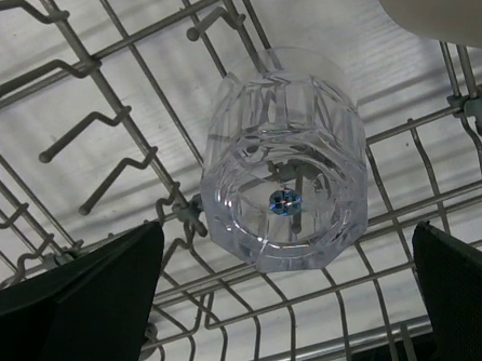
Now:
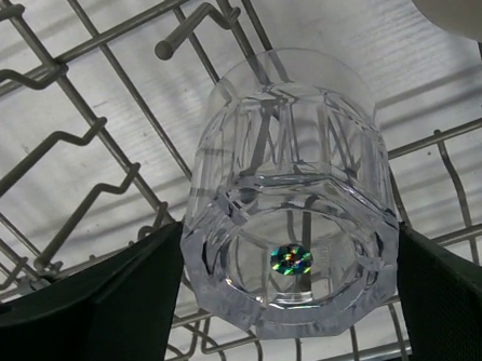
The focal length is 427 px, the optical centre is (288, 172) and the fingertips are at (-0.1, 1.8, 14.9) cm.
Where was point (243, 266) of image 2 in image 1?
[248, 206]
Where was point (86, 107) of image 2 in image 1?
[115, 97]
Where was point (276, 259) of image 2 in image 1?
[273, 201]
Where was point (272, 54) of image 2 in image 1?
[271, 51]
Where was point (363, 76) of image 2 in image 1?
[348, 75]
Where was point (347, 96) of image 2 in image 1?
[330, 82]
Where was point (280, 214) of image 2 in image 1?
[277, 164]
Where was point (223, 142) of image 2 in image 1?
[229, 118]
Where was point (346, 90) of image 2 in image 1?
[330, 77]
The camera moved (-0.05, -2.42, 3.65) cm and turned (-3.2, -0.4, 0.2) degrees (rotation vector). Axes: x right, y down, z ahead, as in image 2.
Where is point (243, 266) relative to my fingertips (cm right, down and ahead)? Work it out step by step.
In image 1: (248, 206)
Lens distortion: small
Without the rotation = (248, 206) rotated by (3.2, 0.4, -0.2) degrees = (251, 182)
Shift in y = 182 - 266 = -84 px
Pixels from centre = 182 - 172 = 10 px
Depth = (focal length × move down - pixels from centre × move ahead) / shift = (427 × (-2.42) - 10 × 3.65) / (-84) = (-1033.34 - 36.5) / (-84) = -1069.84 / (-84) = 12.7 cm
Right of the camera = (x - centre x) × depth / focal length = (243 - 288) × 12.7 / 427 = -1.3 cm
Down from the camera = (y - centre y) × depth / focal length = (266 - 172) × 12.7 / 427 = 2.8 cm
From the fingertips = (right, down, depth) - fingertips = (-1.3, 2.8, 12.7) - (-0.1, 1.8, 14.9) = (-1.2, 1.0, -2.2) cm
Would closing now pinch that exact spot? maybe
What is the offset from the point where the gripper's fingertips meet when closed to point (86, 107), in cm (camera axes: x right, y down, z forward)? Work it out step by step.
In image 1: (115, 97)
Lens distortion: small
Without the rotation = (115, 97) rotated by (3.2, 0.4, -0.2) degrees = (116, 73)
Shift in y = 73 - 107 = -34 px
Pixels from centre = 73 - 172 = -99 px
Depth = (focal length × move down - pixels from centre × move ahead) / shift = (427 × (-2.42) - (-99) × 3.65) / (-34) = (-1033.34 - (-361.35)) / (-34) = -671.99 / (-34) = 19.8 cm
Right of the camera = (x - centre x) × depth / focal length = (86 - 288) × 19.8 / 427 = -9.4 cm
Down from the camera = (y - centre y) × depth / focal length = (107 - 172) × 19.8 / 427 = -3.0 cm
From the fingertips = (right, down, depth) - fingertips = (-9.4, -3.0, 19.8) - (-0.1, 1.8, 14.9) = (-9.3, -4.8, 4.9) cm
Would closing now pinch that exact spot? no
